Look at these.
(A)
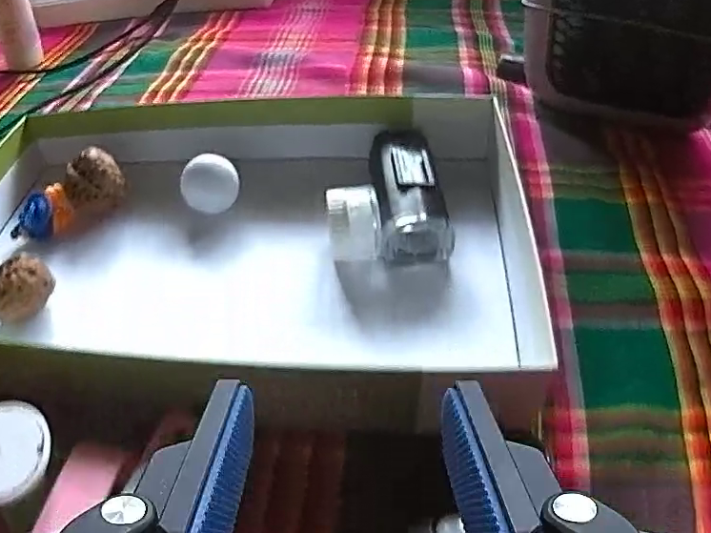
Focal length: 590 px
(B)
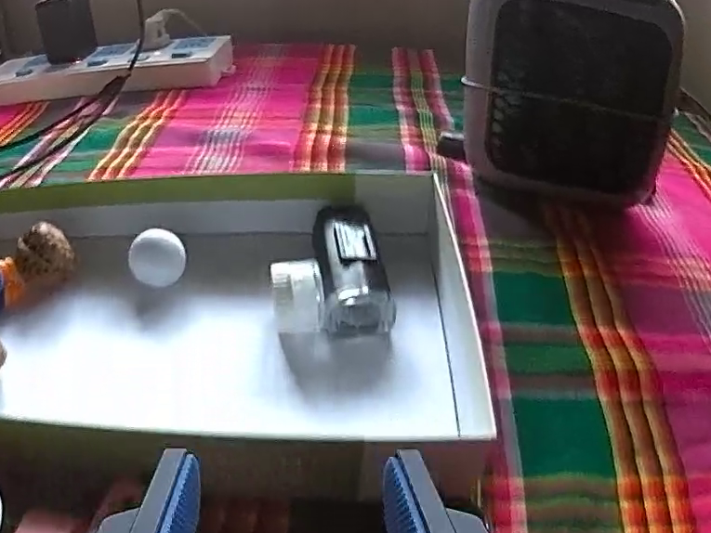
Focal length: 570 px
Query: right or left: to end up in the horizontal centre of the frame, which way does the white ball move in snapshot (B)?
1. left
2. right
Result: 2. right
